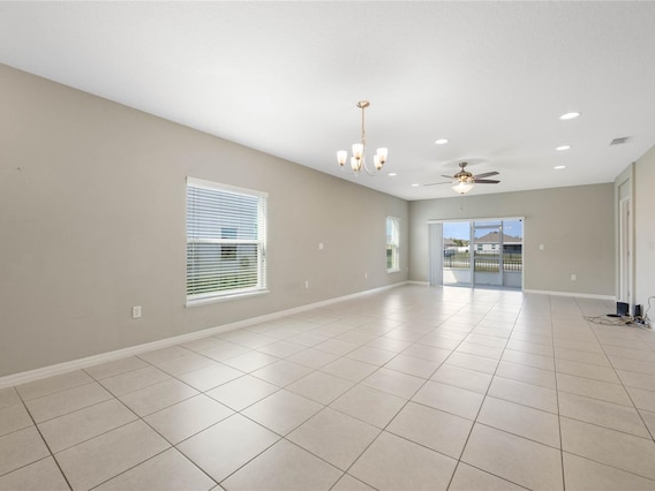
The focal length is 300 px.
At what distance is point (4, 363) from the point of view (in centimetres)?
250

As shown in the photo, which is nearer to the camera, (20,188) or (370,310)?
(20,188)

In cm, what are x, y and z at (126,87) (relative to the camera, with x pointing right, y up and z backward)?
(-195, 153, -287)

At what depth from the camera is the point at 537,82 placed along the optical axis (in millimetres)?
2751

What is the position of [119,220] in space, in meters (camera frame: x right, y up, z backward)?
(-2.23, 0.27, -3.18)

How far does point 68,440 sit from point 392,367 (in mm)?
2575

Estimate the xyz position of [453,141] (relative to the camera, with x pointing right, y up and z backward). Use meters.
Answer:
(1.77, 1.47, -4.29)

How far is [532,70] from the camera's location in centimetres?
258

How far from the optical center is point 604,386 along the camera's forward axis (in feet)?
8.77

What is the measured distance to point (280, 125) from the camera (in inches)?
148

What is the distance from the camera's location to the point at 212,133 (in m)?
4.04

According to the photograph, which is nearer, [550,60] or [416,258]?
[550,60]

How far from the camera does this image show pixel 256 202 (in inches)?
189

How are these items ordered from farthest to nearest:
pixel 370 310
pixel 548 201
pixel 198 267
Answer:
pixel 548 201
pixel 370 310
pixel 198 267

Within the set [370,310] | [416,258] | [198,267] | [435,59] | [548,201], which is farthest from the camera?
[416,258]

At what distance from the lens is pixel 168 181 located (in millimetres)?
3624

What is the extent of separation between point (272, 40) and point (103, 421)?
2967 millimetres

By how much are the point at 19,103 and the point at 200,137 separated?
5.64 ft

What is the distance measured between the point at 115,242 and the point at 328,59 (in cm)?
279

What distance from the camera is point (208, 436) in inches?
76.0

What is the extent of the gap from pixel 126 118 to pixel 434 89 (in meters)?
3.24

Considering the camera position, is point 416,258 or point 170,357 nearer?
point 170,357

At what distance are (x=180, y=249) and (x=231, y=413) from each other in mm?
2255
